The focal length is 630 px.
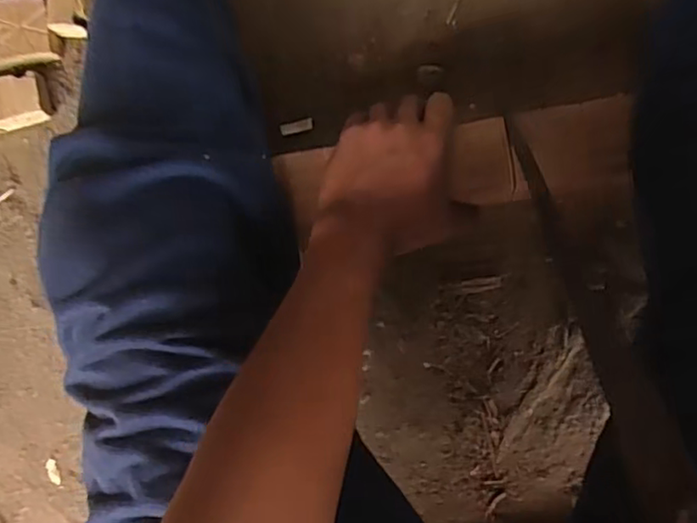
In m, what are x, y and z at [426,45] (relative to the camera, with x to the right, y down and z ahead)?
(0.072, -0.192, 0.607)

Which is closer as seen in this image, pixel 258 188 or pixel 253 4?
pixel 258 188

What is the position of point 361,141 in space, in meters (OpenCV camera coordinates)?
(0.009, -0.076, 0.431)

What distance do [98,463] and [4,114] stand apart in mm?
409

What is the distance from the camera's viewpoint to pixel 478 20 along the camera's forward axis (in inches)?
23.77

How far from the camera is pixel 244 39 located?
60.2cm

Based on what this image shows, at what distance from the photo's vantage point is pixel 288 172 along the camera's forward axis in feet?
1.516

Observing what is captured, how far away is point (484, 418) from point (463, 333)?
0.267 feet

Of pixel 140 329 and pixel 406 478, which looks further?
pixel 406 478

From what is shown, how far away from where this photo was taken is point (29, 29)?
0.625 metres

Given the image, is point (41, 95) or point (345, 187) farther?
point (41, 95)

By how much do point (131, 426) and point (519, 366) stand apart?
0.368m

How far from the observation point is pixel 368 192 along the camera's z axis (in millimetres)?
422

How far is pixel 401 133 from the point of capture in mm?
428

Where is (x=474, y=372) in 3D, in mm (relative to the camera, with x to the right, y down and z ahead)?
(118, 106, 579)

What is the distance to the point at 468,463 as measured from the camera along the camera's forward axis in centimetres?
56.6

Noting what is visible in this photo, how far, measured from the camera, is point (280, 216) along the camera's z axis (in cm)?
43.5

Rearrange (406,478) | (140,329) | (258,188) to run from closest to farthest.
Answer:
(140,329) < (258,188) < (406,478)

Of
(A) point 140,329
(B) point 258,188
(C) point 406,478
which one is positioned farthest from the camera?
(C) point 406,478

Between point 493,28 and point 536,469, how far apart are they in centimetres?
40.4

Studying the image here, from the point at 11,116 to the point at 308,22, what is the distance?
0.946 ft

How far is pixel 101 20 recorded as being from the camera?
47.4cm

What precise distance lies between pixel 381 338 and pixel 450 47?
27.3 cm
